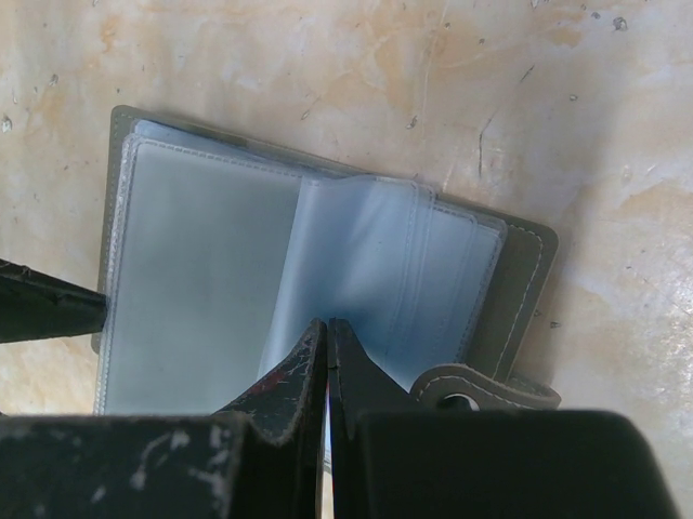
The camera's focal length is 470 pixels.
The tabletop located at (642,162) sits 11.3 cm from the camera.
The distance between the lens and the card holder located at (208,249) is 15.7 cm.
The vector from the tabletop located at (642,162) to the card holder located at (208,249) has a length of 12.7 cm.
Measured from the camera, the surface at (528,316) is 12.9 cm away.
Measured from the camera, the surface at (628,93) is 11.2 cm away.
